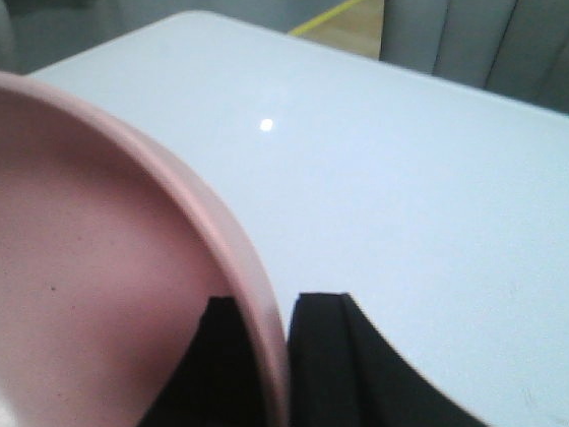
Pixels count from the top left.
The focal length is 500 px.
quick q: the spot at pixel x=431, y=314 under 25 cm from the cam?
no

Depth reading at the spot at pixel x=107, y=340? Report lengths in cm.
It's 15.2 cm away.

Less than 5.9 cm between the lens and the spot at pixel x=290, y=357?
no

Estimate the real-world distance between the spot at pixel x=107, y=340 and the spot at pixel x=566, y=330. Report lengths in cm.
Around 34.7 cm, point to point.

